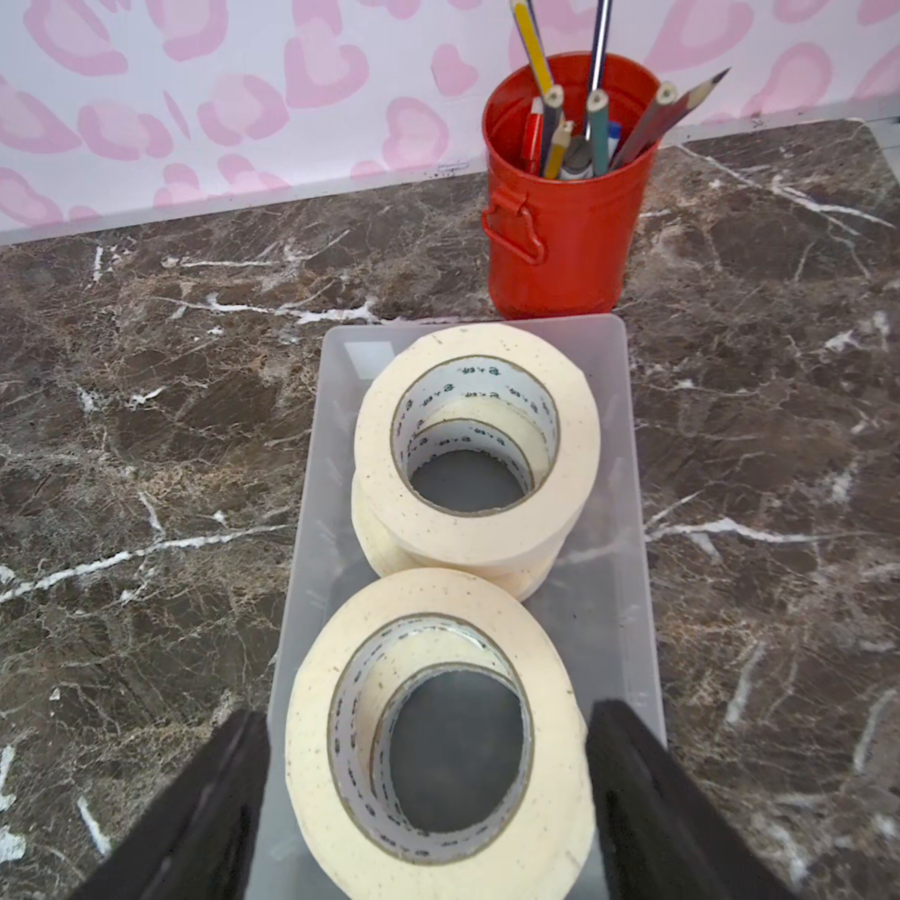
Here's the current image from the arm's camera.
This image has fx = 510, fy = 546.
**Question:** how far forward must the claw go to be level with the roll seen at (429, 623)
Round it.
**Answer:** 0.11 m.

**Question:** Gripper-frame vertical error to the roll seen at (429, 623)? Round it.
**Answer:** Down by 0.08 m.

